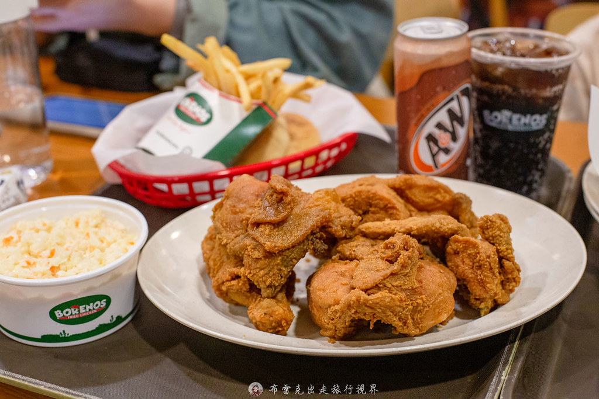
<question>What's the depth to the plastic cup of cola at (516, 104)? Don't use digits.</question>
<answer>sixty-three centimetres</answer>
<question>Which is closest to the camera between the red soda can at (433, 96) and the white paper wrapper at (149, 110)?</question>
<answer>the red soda can</answer>
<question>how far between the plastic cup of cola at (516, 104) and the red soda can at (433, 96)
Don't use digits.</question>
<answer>six centimetres</answer>
